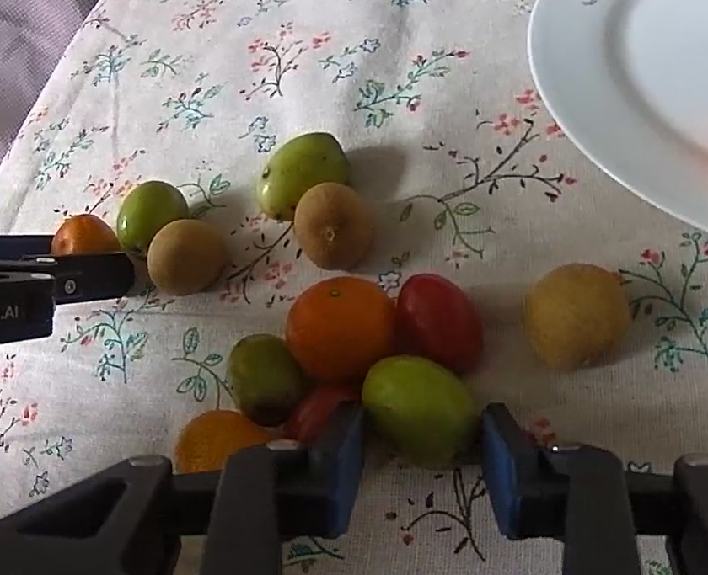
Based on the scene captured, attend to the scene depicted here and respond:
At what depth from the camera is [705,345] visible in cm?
15.8

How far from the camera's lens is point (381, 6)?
0.29 meters

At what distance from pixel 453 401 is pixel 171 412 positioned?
0.381 feet

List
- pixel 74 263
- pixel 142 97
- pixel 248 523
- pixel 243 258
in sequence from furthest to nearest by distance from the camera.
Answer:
pixel 142 97 > pixel 243 258 > pixel 74 263 > pixel 248 523

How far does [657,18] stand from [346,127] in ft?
0.46

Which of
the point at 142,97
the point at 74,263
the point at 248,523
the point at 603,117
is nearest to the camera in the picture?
the point at 248,523

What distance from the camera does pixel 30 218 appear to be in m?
0.32

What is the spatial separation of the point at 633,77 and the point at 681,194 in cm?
6.4

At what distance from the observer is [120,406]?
0.740 ft

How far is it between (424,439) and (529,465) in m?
0.04

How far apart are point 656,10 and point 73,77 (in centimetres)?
35.4

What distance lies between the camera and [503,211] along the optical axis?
208 mm

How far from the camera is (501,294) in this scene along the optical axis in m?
0.19

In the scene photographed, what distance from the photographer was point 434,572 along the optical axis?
156mm

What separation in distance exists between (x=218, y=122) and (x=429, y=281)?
0.16 meters

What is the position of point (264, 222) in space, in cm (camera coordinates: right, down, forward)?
(-3.5, -2.5, 24.5)

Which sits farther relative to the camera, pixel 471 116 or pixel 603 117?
pixel 471 116

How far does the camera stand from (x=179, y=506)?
92mm

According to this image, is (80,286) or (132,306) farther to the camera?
(132,306)

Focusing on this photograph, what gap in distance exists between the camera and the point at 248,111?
0.29 m

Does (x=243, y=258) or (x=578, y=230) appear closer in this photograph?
(x=578, y=230)

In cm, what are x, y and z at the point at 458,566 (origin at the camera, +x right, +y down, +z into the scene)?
(2.6, 7.5, 15.5)

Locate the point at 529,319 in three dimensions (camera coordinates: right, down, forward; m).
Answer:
(0.048, 0.009, 0.167)
